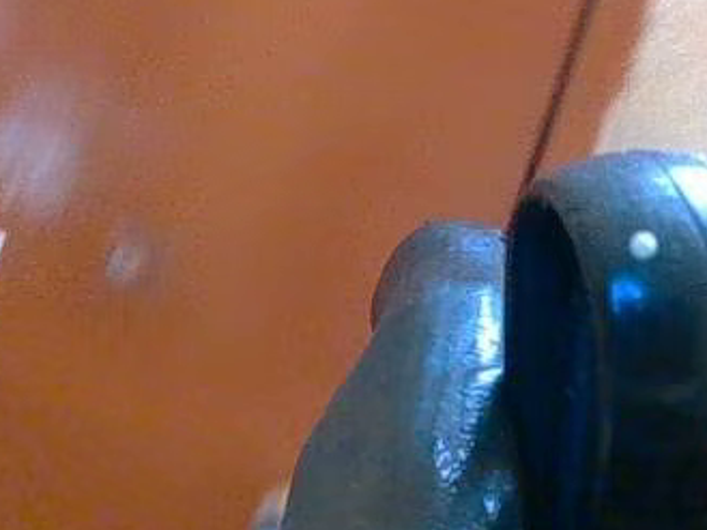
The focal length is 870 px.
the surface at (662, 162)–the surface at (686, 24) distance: 67.6 cm
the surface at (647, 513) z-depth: 5.6 cm
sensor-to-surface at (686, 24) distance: 66.5 cm
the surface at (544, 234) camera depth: 6.0 cm
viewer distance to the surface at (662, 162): 6.3 cm
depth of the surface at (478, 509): 5.8 cm
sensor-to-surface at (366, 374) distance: 7.0 cm
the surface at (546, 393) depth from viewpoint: 6.0 cm
